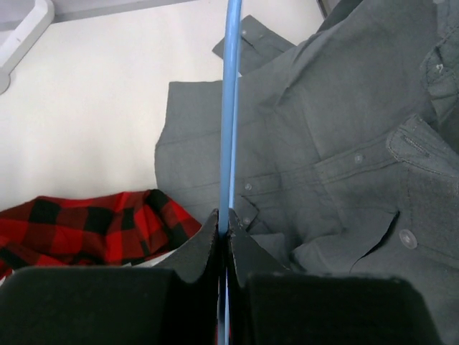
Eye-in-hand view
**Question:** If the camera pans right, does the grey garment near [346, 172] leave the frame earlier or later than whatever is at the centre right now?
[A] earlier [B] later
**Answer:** B

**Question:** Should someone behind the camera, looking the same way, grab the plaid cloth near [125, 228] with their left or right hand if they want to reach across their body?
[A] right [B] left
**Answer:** A

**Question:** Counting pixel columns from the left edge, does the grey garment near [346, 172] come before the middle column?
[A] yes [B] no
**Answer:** B

